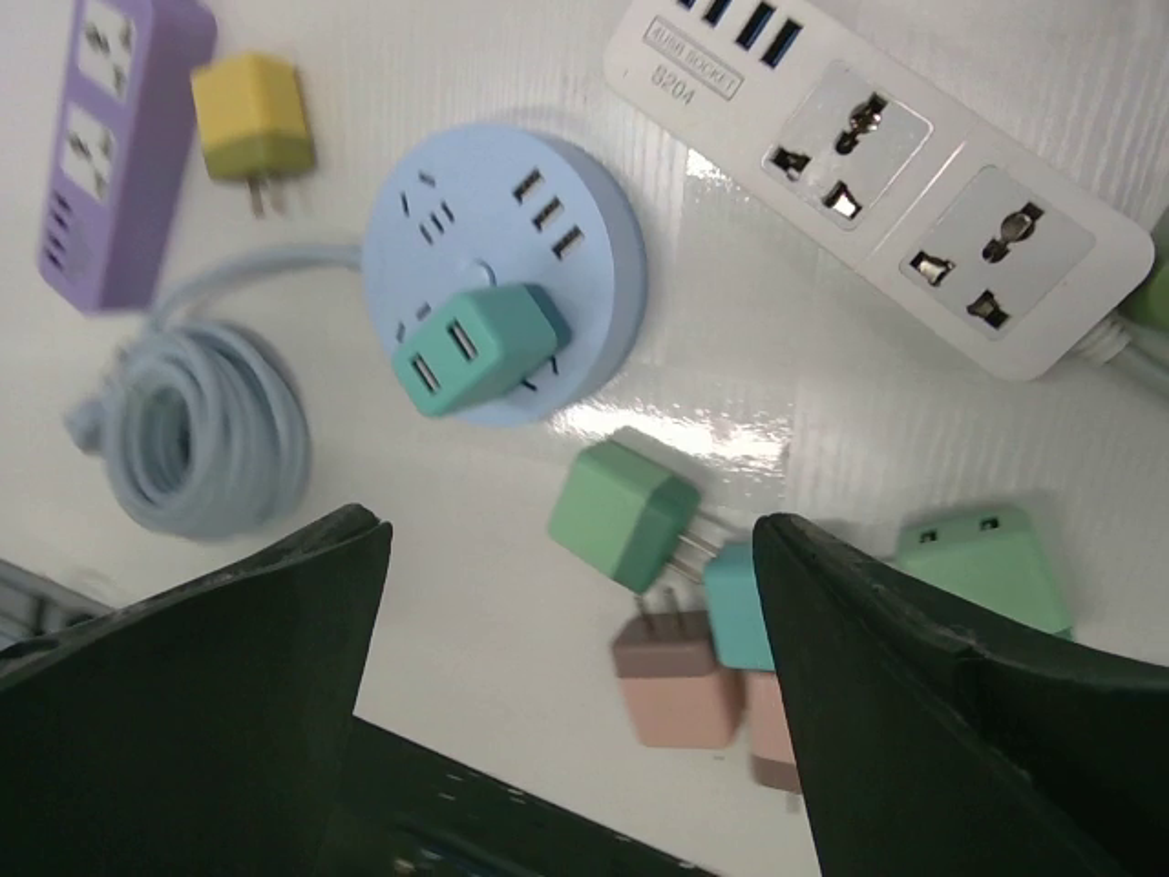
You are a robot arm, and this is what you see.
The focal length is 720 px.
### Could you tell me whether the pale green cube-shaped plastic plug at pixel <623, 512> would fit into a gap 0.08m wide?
yep

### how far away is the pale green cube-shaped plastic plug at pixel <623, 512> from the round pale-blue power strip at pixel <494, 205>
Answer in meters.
0.116

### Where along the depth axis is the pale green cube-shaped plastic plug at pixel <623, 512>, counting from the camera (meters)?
0.256

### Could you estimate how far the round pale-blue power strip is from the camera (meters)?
0.247

